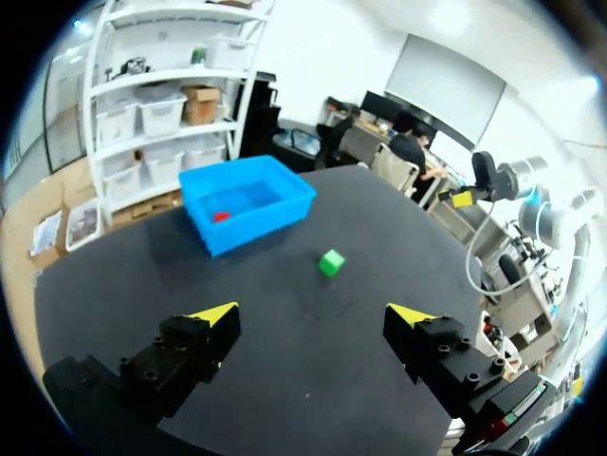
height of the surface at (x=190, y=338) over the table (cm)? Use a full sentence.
The surface at (x=190, y=338) is 18.1 centimeters above the table.
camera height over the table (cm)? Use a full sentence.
The camera is 26.5 centimeters above the table.
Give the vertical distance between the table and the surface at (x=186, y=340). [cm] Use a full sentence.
The surface at (x=186, y=340) is 18.0 centimeters above the table.
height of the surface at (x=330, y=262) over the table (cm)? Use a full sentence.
Measured up from the table, the surface at (x=330, y=262) is at 2.7 centimeters.
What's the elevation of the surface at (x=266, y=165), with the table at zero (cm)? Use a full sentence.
The surface at (x=266, y=165) is 5.5 centimeters above the table.
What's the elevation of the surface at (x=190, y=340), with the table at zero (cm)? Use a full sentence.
The surface at (x=190, y=340) is 18.1 centimeters above the table.
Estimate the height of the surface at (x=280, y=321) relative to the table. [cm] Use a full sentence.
Measured up from the table, the surface at (x=280, y=321) is at 0.0 centimeters.
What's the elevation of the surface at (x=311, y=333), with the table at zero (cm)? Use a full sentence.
The surface at (x=311, y=333) is 0.0 centimeters above the table.
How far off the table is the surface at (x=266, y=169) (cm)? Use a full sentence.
Relative to the table, the height of the surface at (x=266, y=169) is 4.2 centimeters.
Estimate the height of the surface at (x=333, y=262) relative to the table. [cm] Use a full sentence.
Relative to the table, the height of the surface at (x=333, y=262) is 2.8 centimeters.
